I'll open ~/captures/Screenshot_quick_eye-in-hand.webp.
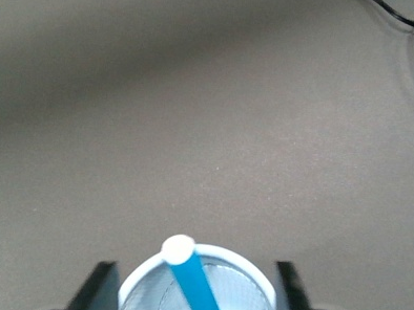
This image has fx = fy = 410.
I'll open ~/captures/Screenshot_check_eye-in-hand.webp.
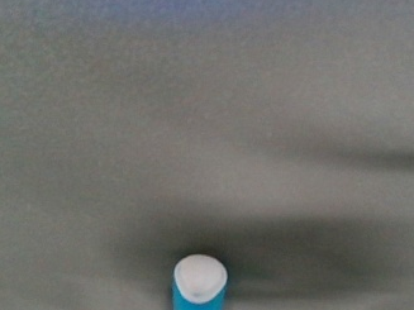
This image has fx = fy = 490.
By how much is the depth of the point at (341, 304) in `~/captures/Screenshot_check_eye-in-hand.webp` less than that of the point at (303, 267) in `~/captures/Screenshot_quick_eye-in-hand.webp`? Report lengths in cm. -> 14.7 cm
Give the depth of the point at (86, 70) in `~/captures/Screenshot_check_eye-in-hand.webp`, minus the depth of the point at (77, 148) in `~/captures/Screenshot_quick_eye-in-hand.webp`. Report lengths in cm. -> -24.2 cm
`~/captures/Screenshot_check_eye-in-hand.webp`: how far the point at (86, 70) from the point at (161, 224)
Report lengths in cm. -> 4.9 cm
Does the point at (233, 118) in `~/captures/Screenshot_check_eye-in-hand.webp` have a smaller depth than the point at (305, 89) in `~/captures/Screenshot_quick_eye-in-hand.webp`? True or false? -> true
